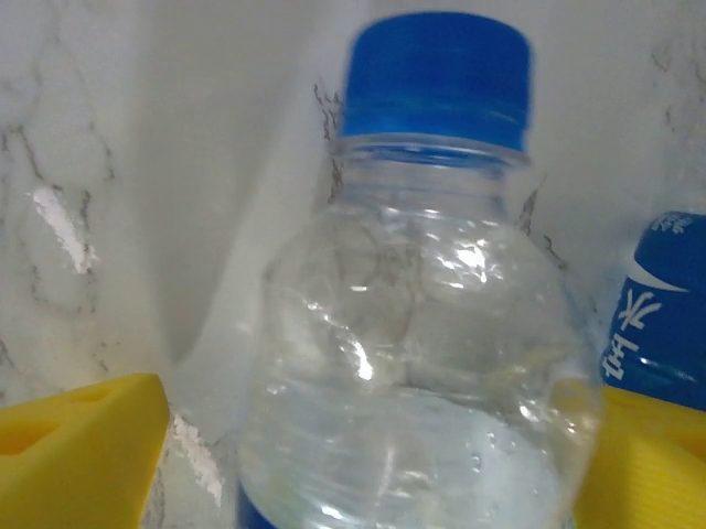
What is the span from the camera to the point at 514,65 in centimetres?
9.0

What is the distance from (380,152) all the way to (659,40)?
76 mm

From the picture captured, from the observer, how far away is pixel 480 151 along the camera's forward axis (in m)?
0.09

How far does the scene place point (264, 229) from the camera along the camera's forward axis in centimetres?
9.1

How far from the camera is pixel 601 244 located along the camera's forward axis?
11.1cm

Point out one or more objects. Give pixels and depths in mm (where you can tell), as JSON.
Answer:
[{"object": "blue-labelled bottle", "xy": [661, 309], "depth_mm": 89}, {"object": "clear blue-capped bottle", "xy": [420, 364]}]

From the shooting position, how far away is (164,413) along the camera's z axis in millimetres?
96

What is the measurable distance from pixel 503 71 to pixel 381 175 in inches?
1.29

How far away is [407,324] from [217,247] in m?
0.04

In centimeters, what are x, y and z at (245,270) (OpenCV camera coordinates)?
(-2.3, 0.2, 9.2)

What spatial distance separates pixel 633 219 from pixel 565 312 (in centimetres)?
3.2

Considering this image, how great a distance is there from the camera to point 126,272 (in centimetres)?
8.7

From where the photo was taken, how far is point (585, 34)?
9.8 cm

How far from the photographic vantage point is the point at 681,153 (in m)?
0.11

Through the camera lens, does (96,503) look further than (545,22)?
No

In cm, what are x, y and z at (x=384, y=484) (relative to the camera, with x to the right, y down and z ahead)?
(0.6, 3.8, 7.4)
